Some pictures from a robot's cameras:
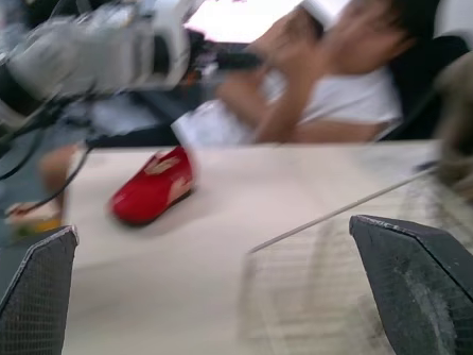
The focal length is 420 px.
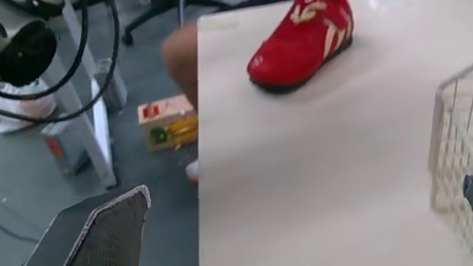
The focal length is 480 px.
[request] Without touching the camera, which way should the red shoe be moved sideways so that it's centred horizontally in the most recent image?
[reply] left
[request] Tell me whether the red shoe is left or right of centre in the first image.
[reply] left
